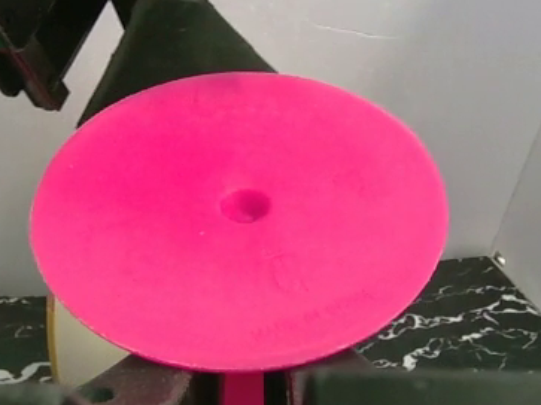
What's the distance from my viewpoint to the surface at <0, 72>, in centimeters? Estimated at 17.2 centimeters.
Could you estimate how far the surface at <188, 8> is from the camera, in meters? The depth is 0.198 meters.
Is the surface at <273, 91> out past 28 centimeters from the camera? no
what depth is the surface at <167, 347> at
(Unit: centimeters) Roughly 8.5 centimeters.
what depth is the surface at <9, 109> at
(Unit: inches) That's 24.1 inches.
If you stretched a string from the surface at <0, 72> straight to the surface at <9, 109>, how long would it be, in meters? I'd say 0.483 meters.
